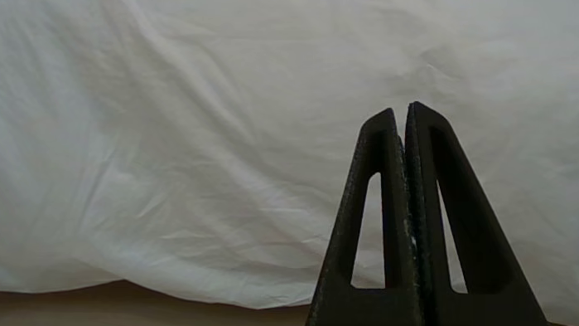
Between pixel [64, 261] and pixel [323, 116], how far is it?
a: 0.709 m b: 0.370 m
b
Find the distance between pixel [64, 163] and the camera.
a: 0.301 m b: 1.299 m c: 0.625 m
c
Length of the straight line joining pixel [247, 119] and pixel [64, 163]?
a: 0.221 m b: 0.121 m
a
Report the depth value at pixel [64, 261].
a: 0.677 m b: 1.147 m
a
